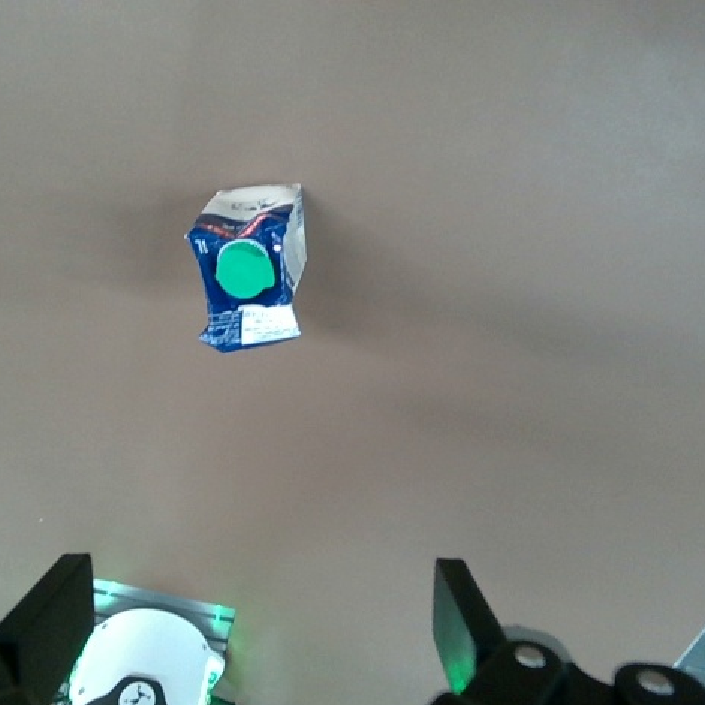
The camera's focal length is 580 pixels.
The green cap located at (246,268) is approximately 3 cm in width.
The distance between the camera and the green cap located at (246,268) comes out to 34 cm.
